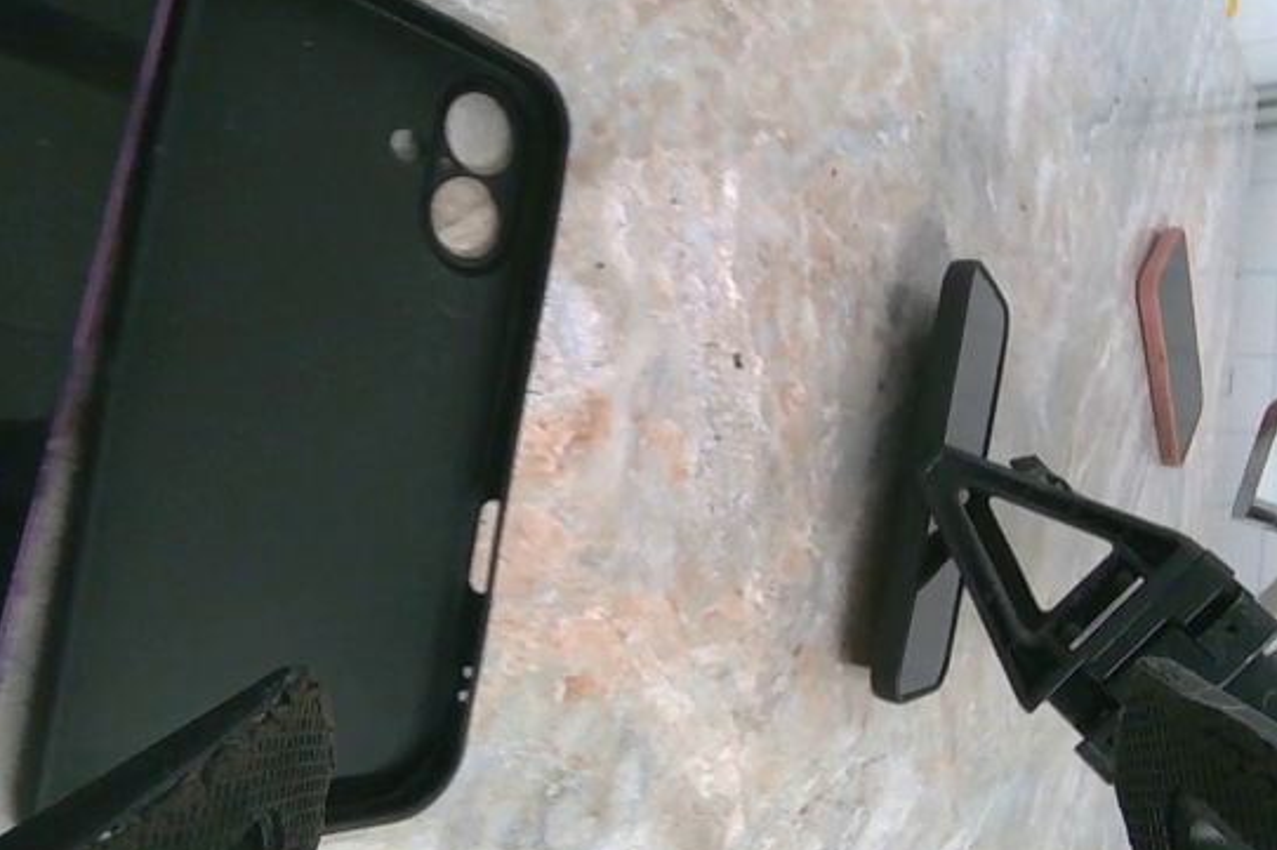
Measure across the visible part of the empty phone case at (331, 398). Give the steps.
Actual size ≈ 7.6 cm
Edges: (100, 358), (520, 431)
Size in pixels = √((520 - 100)² + (431 - 358)²) = 426 px
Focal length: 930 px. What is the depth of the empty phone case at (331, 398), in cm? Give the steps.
Distance from the camera = focal length × actual size / size in pixels = 930 × 7.6 / 426 = 16.6 cm
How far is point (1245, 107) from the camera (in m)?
0.759
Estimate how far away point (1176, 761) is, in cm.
8.3
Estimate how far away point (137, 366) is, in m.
0.138
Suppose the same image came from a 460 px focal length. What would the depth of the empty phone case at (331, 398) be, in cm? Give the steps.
Distance from the camera = focal length × actual size / size in pixels = 460 × 7.6 / 426 = 8.2 cm
